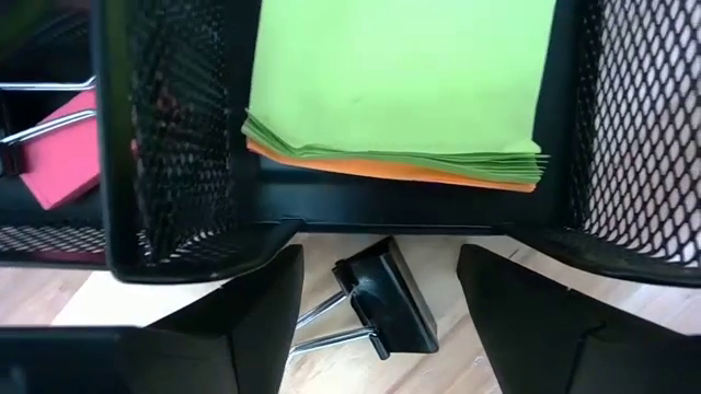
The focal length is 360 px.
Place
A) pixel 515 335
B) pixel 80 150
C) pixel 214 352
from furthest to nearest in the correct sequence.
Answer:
pixel 80 150
pixel 515 335
pixel 214 352

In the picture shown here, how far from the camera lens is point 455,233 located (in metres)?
0.11

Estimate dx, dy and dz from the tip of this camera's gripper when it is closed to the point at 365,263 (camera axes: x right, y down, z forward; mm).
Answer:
(-7, -1, -7)

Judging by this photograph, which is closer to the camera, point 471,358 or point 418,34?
point 418,34

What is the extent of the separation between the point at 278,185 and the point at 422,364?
72mm

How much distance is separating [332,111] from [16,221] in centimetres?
10.1

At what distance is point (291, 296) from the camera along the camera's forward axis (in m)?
0.09

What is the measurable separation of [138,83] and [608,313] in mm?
95

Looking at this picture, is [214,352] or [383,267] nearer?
[214,352]

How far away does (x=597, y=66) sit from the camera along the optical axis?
99 mm

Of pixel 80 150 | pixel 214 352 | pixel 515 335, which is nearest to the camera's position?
pixel 214 352

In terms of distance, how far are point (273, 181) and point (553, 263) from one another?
0.09 metres

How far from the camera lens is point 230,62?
3.89 inches

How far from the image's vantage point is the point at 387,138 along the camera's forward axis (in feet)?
0.30

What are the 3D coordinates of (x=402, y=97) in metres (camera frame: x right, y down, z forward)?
(0.013, -0.026, 0.091)

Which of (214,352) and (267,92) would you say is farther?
(267,92)

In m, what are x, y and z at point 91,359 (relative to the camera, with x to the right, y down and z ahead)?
(-0.026, 0.016, 0.035)

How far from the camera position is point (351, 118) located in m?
0.09

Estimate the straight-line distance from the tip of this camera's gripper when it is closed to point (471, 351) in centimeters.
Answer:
3.9

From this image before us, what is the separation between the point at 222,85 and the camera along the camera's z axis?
9.9 cm

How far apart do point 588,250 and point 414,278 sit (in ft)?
0.16

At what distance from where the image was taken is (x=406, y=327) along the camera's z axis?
0.345 ft

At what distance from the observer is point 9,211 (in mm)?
105

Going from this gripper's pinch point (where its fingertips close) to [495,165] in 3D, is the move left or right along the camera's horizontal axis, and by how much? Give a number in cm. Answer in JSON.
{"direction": "right", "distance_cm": 2.7}

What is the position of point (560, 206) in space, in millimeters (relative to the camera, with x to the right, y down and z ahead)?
(62, 2, 106)

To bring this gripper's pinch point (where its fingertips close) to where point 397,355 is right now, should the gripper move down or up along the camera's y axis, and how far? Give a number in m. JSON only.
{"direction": "down", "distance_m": 0.030}

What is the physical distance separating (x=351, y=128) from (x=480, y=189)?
4.4 centimetres
